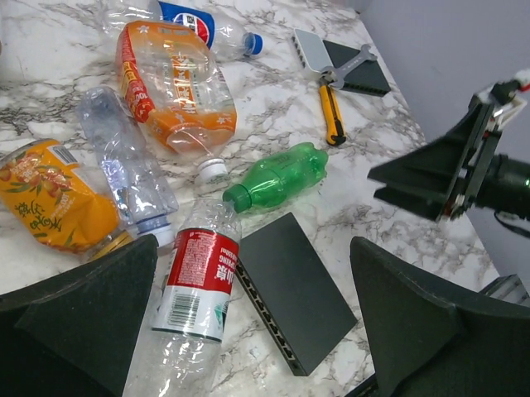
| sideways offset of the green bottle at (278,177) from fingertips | Right: 2.0 centimeters. |
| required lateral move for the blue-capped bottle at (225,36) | Left. |
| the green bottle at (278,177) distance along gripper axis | 18.9 centimeters. |
